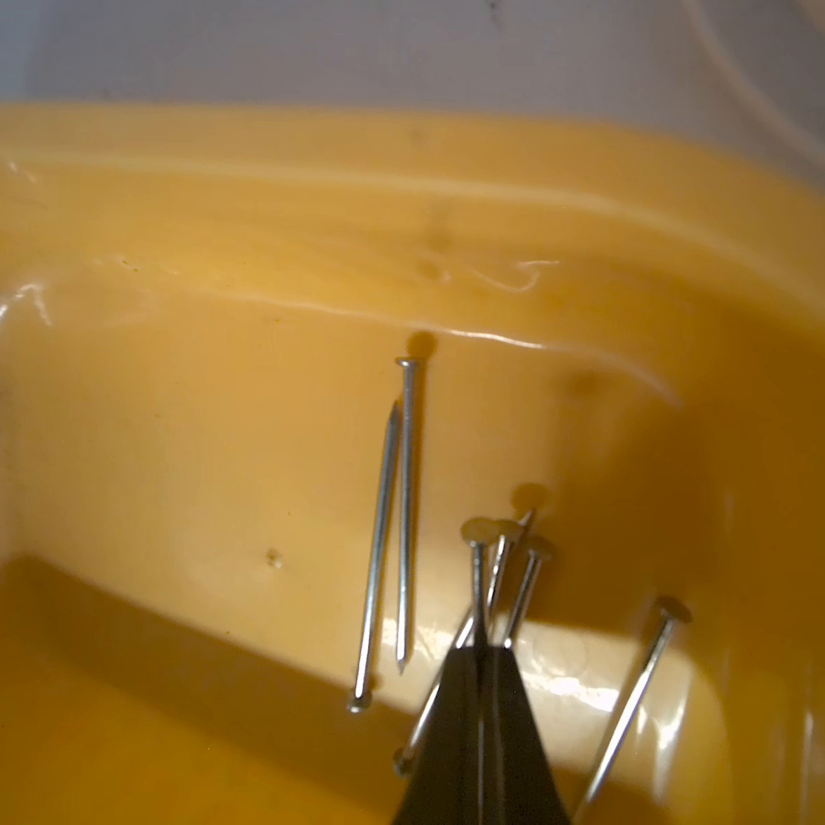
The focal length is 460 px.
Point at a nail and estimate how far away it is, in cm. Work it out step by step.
Pixel: (360, 700)
Opposite edges: (358, 712), (399, 409)
Size in the image = sqrt((399 - 358)^2 + (712 - 409)^2) = 306 px
Real size: about 7.8 cm
Distance from the camera = focal length * real size / size in the image = 460 * 7.8 / 306 = 11.7 cm
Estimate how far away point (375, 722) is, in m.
0.123
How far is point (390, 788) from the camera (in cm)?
12.5
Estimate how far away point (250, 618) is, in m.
0.130
